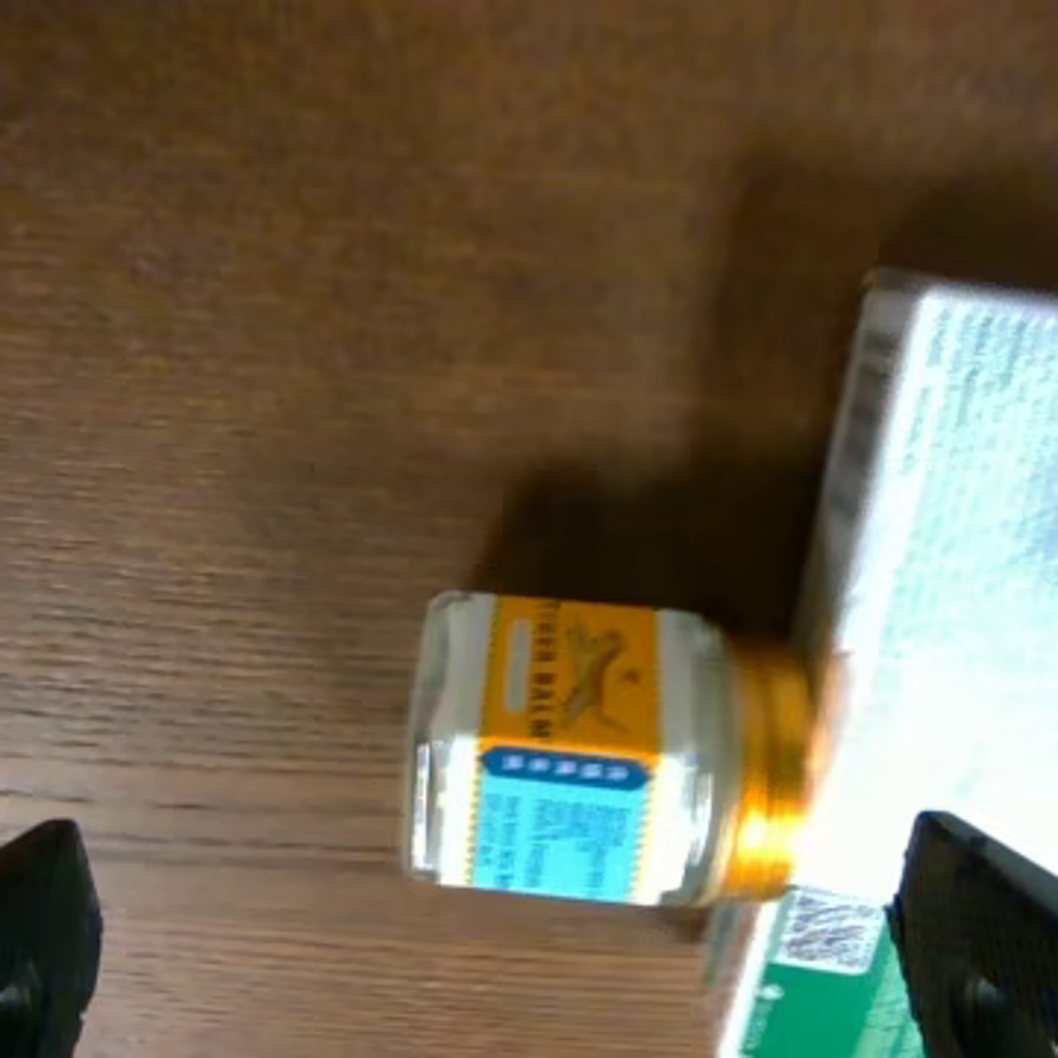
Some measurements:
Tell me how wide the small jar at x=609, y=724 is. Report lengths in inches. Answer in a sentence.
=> The breadth of the small jar at x=609, y=724 is about 2.2 in.
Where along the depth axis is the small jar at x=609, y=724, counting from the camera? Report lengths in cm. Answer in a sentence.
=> The small jar at x=609, y=724 appears at a camera distance of 12.7 cm.
